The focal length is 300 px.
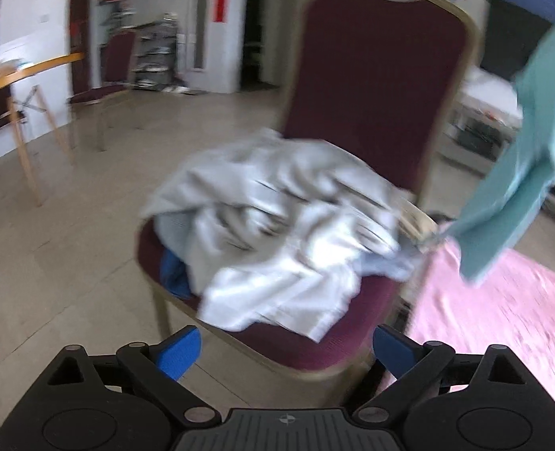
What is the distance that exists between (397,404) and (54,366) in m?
0.103

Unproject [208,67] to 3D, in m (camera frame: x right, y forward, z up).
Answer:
(-0.847, 3.210, 1.962)

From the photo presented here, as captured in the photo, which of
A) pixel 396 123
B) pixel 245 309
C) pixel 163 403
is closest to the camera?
pixel 163 403

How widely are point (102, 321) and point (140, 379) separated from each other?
86.6cm

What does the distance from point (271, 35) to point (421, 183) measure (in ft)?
12.728

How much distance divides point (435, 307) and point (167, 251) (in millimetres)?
407

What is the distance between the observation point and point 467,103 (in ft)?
5.928

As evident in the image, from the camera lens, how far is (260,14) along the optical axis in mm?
3365

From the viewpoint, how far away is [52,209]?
1201mm

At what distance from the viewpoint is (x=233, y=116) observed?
2478 mm

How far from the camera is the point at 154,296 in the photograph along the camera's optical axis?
0.558m

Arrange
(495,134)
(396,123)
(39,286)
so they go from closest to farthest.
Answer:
1. (396,123)
2. (39,286)
3. (495,134)

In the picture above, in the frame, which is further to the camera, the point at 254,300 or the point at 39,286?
the point at 39,286

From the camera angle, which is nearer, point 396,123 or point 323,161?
point 323,161

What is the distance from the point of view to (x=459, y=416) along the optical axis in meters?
0.047

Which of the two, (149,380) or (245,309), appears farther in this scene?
(245,309)

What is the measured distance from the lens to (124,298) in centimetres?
82.1

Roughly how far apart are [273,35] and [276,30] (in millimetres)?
93

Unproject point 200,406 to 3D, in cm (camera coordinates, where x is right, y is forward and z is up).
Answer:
(-1.9, 5.9, -4.3)

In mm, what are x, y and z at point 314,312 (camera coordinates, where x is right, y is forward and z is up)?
(39, 302, -91)

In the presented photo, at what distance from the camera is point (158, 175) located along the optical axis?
58.87 inches

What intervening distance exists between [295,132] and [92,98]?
1.798 meters

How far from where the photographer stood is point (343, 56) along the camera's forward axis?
0.515 metres
